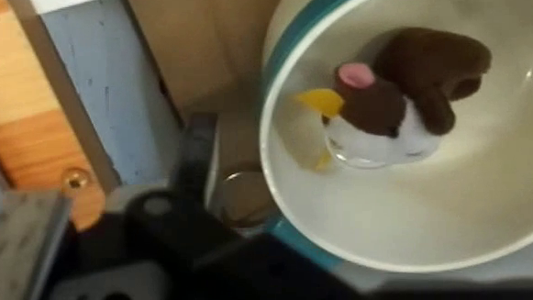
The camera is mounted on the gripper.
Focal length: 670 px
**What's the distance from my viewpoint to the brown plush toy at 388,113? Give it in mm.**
Looks like 242 mm.

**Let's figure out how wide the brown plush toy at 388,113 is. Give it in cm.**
About 4.1 cm.

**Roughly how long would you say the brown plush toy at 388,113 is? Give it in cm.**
I'd put the brown plush toy at 388,113 at 6.8 cm.

